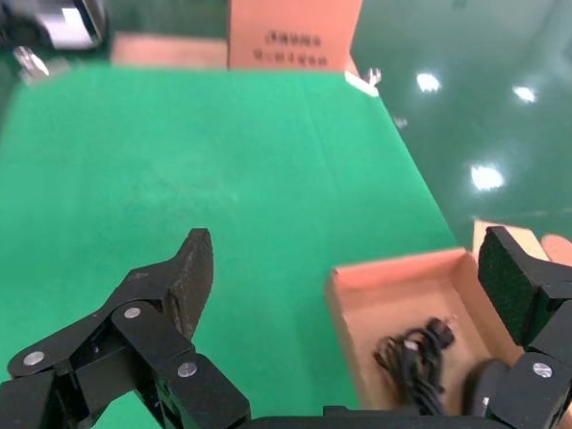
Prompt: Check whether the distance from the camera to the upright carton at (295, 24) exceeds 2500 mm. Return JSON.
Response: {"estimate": false}

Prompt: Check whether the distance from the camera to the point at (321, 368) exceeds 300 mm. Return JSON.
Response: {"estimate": true}

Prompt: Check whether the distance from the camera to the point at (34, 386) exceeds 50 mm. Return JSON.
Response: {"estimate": true}

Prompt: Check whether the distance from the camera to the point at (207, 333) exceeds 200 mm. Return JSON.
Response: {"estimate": true}

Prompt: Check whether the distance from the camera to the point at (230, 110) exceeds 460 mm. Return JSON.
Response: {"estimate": true}

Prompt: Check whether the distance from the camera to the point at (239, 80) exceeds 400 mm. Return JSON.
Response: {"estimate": true}

